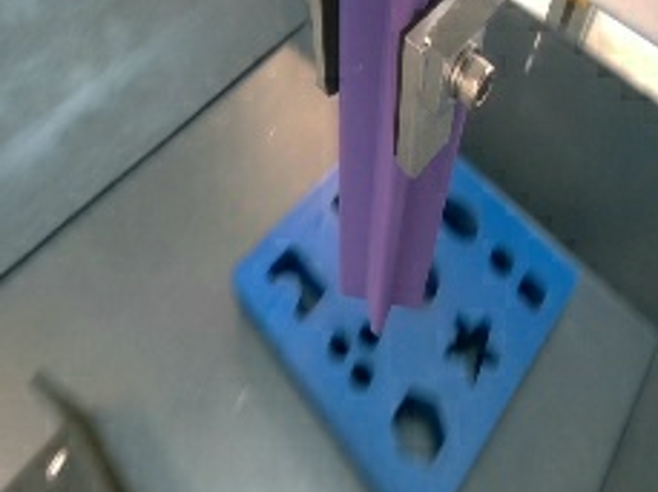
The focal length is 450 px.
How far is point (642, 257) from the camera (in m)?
0.42
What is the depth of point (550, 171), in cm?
45.6
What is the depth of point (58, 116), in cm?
47.5
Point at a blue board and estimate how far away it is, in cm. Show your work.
Location: (415, 407)
Edges: (321, 413), (523, 217)
Size in pixels = √((523 − 321)² + (413 − 217)²) = 281 px
Real size ≈ 23.5 cm
Depth = focal length × real size ÷ size in pixels = 450 × 23.5 ÷ 281 = 37.6 cm
